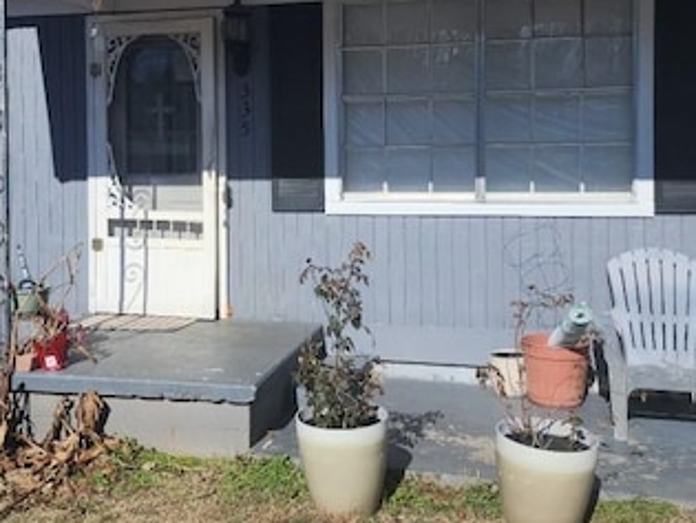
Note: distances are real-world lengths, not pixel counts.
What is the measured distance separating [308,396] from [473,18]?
2667 mm

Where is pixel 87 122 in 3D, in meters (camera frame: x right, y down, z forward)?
(-1.69, -0.90, 5.64)

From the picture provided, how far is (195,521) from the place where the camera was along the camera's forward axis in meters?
3.54

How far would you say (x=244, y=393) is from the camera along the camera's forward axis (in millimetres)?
4105

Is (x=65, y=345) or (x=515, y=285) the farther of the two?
(x=515, y=285)

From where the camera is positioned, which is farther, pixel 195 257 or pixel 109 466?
pixel 195 257

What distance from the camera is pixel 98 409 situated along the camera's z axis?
4.23m

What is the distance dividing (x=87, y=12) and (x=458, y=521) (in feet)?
12.7

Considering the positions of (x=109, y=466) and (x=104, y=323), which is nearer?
(x=109, y=466)

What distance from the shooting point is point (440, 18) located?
5252 millimetres

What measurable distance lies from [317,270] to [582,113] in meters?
1.76

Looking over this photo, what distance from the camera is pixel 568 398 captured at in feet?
15.7

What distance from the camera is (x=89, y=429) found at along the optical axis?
4.19m

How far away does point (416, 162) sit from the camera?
17.6ft

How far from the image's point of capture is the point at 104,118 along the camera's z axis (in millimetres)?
5614

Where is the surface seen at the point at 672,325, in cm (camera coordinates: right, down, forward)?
(163, 31, 473)

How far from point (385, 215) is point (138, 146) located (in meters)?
1.68

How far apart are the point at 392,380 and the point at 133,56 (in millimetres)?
2601

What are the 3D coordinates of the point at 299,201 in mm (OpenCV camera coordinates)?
(-301, -366, 5411)

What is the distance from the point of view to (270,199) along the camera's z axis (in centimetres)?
546

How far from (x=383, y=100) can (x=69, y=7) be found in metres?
2.10
